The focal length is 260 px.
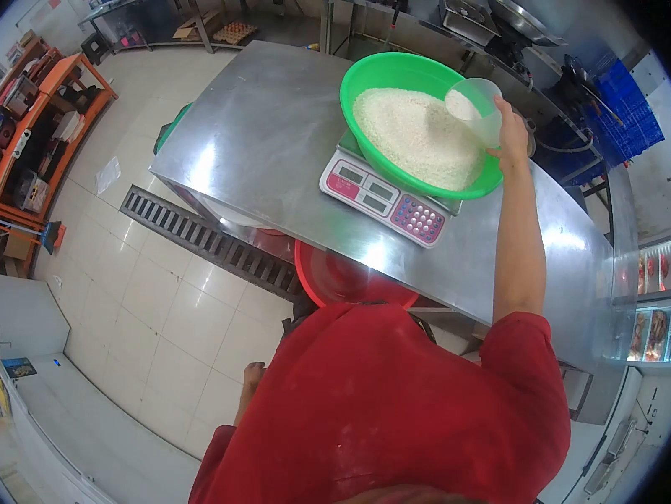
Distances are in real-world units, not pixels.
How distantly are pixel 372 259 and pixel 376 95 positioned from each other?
1.274 ft

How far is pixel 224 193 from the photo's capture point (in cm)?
61.8

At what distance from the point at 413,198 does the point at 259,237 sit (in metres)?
0.962

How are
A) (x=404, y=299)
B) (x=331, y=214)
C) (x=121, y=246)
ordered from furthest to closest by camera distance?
(x=121, y=246) > (x=404, y=299) > (x=331, y=214)

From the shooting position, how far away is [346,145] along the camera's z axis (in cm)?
55.6

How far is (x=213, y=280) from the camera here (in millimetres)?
1378

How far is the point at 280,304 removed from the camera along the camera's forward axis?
1.373 m

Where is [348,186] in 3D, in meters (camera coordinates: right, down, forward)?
(0.032, -0.153, 0.592)

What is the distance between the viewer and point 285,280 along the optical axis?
144.2 cm

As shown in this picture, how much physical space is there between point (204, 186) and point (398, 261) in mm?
549

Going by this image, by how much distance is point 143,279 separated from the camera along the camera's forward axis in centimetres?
133.6

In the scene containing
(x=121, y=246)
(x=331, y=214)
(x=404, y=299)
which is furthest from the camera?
(x=121, y=246)

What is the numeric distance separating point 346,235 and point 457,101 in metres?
0.411

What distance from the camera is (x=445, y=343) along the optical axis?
4.418 ft

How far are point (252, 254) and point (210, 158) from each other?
857 mm

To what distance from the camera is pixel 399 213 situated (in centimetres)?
59.8

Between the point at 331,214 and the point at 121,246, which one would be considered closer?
the point at 331,214

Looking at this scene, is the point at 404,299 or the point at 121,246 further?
the point at 121,246

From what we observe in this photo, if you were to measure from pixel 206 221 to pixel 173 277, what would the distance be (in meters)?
0.401

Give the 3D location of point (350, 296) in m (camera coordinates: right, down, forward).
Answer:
(0.068, 0.196, 1.136)

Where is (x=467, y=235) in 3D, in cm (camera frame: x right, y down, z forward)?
(38.3, -5.0, 67.5)

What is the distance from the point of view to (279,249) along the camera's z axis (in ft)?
4.483
